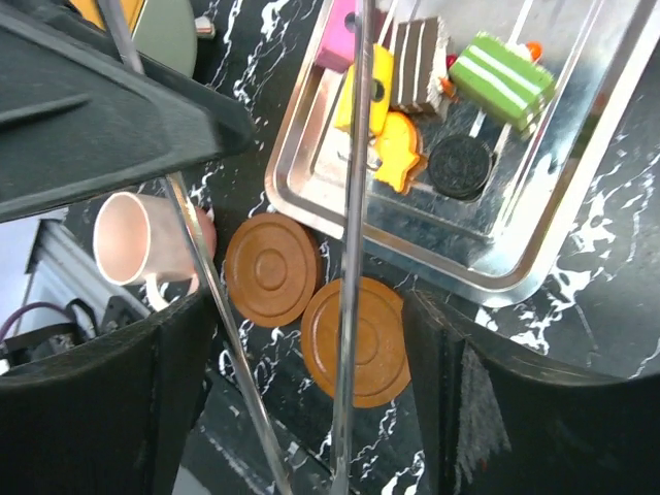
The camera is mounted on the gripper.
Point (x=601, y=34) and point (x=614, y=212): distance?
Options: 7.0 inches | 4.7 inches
4.7 inches
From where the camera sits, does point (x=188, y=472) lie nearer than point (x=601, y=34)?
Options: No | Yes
No
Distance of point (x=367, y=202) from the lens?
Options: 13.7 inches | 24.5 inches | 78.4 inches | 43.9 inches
13.7 inches
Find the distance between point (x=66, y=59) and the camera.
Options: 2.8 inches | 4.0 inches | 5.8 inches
4.0 inches
